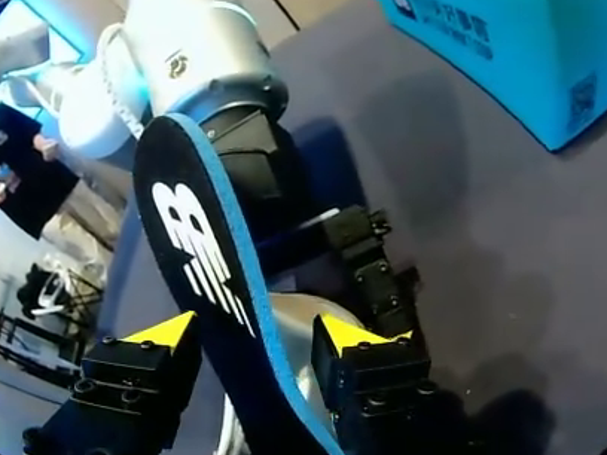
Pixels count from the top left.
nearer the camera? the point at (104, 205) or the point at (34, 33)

The point at (34, 33).

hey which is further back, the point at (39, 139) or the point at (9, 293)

The point at (9, 293).

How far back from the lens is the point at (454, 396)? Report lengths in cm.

16.5 cm.

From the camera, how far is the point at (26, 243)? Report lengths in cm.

184.9 cm.

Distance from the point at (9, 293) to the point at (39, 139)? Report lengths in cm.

167.0 cm.

